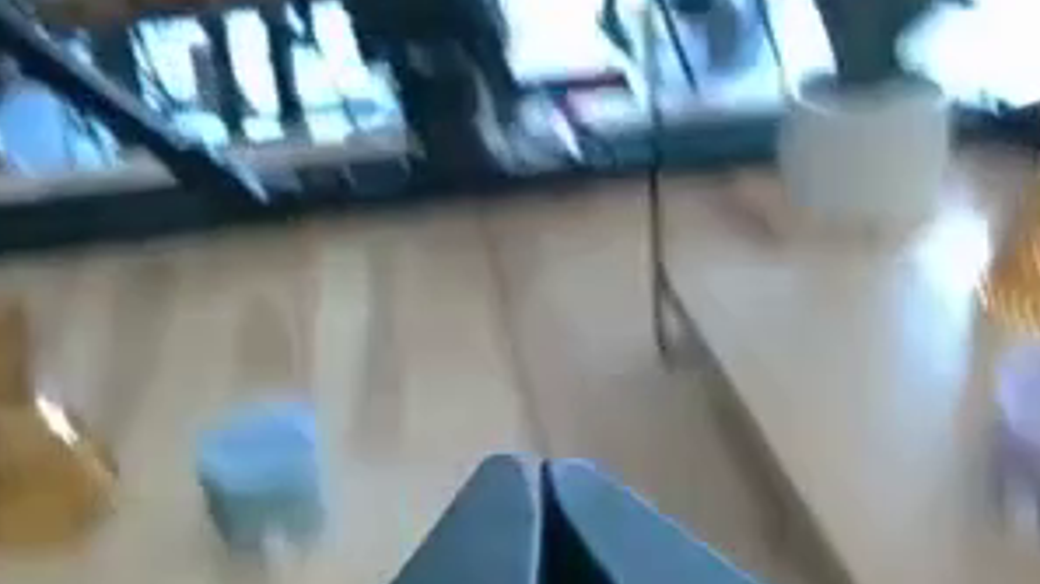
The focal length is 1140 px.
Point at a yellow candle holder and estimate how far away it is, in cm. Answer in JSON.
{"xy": [40, 459], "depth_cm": 47.1}
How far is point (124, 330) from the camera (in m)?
0.64
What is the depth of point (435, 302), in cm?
62.9
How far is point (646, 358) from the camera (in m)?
0.55
